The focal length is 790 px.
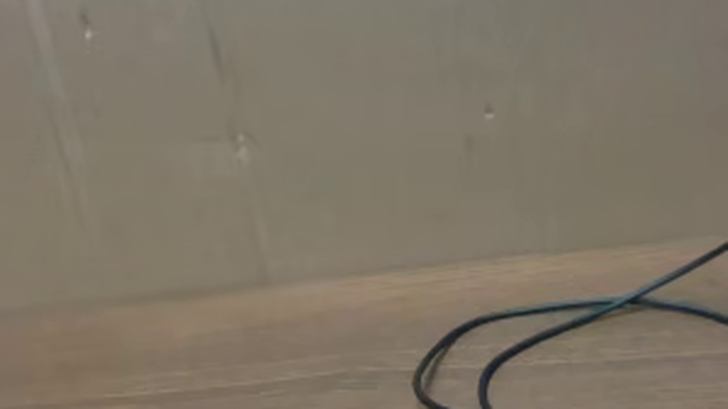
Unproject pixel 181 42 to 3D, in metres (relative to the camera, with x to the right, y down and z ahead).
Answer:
(-0.135, -0.118, 0.595)

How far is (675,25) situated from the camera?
21.63 inches

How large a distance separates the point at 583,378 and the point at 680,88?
23.1 centimetres

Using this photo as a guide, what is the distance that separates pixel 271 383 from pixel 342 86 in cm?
22.4

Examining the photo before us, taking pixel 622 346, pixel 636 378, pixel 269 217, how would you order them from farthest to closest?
1. pixel 269 217
2. pixel 622 346
3. pixel 636 378

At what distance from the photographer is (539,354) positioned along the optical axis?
1.565 feet

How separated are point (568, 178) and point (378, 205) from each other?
0.465ft

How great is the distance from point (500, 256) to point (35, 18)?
396mm

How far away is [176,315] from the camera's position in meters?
0.626

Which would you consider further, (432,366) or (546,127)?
(546,127)

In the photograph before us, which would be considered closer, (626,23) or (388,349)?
(388,349)

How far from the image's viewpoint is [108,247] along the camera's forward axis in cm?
65.5

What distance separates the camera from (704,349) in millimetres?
453

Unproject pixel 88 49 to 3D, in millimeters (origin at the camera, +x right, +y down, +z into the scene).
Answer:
(-208, -115, 605)

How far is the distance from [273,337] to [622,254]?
261 mm

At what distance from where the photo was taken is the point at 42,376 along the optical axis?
56.4 cm

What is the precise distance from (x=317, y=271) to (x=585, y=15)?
272 mm

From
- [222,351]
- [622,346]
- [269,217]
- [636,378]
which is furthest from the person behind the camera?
[269,217]

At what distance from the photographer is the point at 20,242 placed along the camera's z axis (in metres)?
0.663

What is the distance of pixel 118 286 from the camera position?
0.665m

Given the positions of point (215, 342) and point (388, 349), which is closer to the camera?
point (388, 349)

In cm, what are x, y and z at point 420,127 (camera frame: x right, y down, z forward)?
(4.1, -5.4, 59.2)

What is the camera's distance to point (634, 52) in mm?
558
